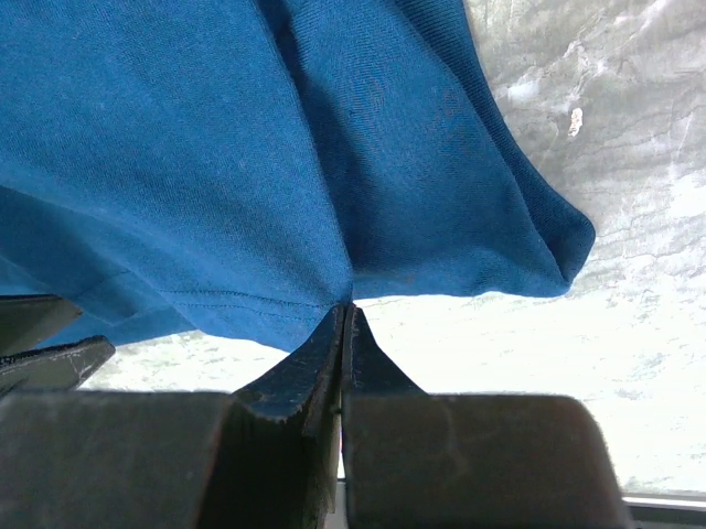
range to point column 674, row 43: 115 millimeters.
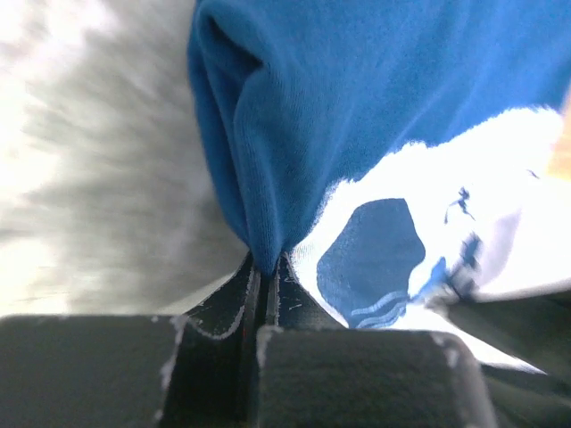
range to point column 253, row 95: 112 millimeters.
